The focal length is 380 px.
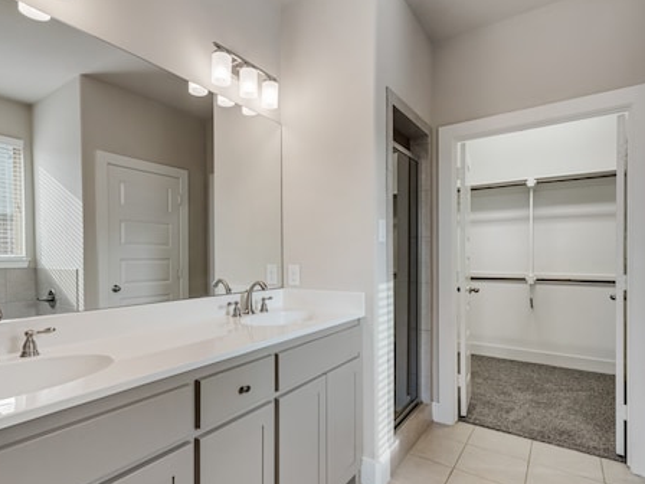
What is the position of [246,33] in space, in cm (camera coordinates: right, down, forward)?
(-43, -114, 211)

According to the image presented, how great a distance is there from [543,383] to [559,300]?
0.96 m

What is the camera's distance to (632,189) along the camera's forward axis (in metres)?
2.22

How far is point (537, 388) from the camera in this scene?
3.45 m

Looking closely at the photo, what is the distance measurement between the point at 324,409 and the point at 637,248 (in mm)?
1889

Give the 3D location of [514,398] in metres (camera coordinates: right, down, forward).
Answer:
(1.55, 1.29, 3.23)

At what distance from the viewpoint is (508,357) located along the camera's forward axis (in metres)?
4.32

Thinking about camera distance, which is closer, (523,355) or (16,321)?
(16,321)

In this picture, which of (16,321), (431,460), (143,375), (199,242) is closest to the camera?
(143,375)

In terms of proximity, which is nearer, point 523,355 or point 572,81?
point 572,81

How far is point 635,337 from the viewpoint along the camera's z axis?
2185 millimetres

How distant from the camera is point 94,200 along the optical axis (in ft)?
4.68

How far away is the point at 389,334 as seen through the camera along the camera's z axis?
214cm

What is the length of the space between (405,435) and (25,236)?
221cm

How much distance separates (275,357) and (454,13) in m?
2.43

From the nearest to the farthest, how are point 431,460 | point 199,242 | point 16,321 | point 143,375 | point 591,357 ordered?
point 143,375, point 16,321, point 199,242, point 431,460, point 591,357

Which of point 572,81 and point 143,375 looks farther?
point 572,81

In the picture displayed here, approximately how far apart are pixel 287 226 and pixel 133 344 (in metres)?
1.15

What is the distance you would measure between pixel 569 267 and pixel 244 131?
3.59 meters

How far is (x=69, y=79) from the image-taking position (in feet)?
4.45

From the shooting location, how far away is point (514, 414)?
2.92 metres

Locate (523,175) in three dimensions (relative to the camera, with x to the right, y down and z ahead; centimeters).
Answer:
(204, -68, 414)

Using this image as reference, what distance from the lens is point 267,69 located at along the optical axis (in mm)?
2250
